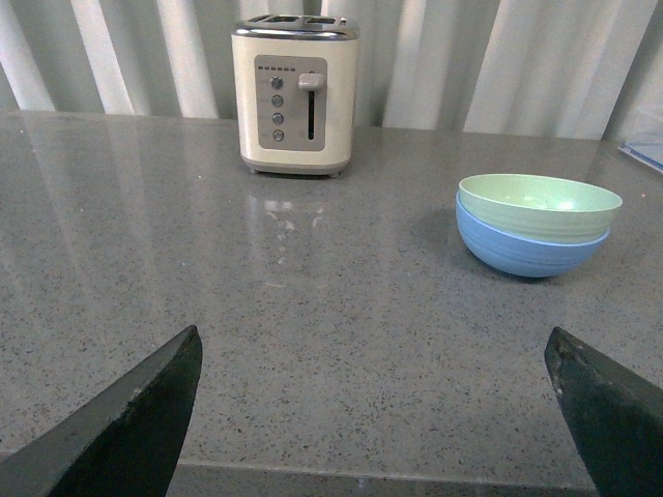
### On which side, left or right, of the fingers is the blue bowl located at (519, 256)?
right

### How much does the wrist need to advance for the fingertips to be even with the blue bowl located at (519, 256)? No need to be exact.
22 cm

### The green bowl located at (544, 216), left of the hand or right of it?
right

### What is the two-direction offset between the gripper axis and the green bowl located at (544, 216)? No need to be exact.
right 16 cm; down 6 cm

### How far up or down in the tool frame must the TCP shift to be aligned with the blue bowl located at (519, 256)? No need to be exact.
down 11 cm

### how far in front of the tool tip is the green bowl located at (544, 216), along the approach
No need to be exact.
21 cm

